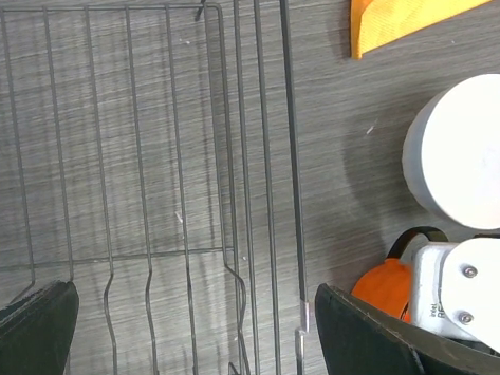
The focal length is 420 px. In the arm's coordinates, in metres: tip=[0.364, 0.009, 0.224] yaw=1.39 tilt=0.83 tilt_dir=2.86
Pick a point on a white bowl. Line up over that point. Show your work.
White bowl: at (473, 144)
Where the gripper would land: (170, 250)
Gap right in the image ≈ 0.231 m
Gap up in the image ≈ 0.085 m
Image right, in the arm's axes = (cos(yaw), sin(yaw)) = (cos(1.39), sin(1.39)) = (0.180, 0.984)
Image up, in the arm's axes = (-sin(yaw), cos(yaw)) = (-0.984, 0.180)
Move = gap right * image right + gap up * image up = 0.231 * (0.180, 0.984) + 0.085 * (-0.984, 0.180) = (-0.042, 0.243) m
Goal = tip + move = (0.364, 0.009) + (-0.042, 0.243) = (0.322, 0.252) m
Distance to move = sqrt((-0.042)^2 + 0.243^2) = 0.247 m
Lined up already (within 0.02 m)? 0.247 >= 0.02, so no
